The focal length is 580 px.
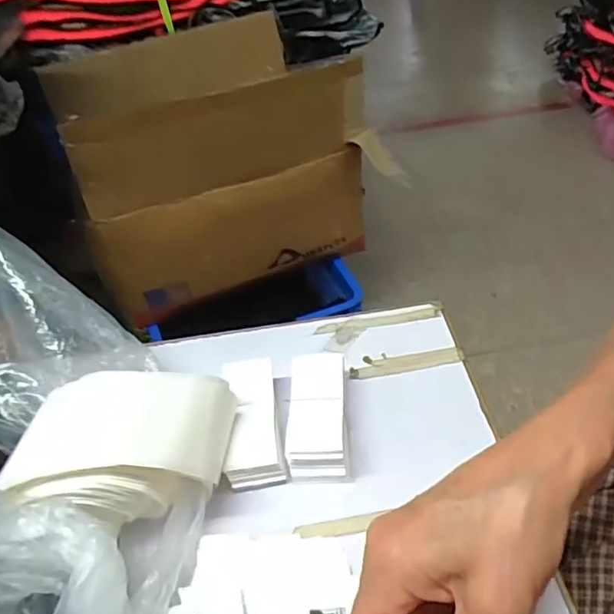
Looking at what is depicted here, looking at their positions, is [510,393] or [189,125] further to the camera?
[510,393]

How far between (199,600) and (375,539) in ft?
0.33

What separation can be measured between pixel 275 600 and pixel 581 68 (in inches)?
98.81

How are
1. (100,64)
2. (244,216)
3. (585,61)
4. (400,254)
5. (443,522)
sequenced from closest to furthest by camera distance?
(443,522), (244,216), (100,64), (400,254), (585,61)

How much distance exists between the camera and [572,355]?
1.34m

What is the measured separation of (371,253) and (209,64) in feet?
2.05

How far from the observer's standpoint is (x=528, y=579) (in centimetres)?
20.8

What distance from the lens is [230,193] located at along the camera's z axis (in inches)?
39.13

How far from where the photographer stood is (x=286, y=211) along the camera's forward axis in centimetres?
107.1

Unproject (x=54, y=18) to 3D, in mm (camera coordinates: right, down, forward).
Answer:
(-562, -641, 1307)

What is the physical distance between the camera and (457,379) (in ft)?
1.23

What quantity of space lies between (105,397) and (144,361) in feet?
0.23

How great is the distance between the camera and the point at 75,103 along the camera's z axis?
1224 mm

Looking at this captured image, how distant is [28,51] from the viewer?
51.91 inches

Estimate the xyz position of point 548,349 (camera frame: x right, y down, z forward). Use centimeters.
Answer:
(56.1, 9.9, 133.7)

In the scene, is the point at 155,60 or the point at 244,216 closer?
the point at 244,216

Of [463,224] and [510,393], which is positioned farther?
[463,224]

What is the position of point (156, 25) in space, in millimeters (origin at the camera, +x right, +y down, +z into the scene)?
(-338, -630, 1312)

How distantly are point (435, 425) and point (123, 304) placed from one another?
0.82 metres

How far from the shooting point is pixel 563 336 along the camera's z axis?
1.34 metres

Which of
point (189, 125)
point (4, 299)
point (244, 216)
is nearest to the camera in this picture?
point (4, 299)

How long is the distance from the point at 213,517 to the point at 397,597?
132 millimetres

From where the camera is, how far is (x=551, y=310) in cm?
153.2
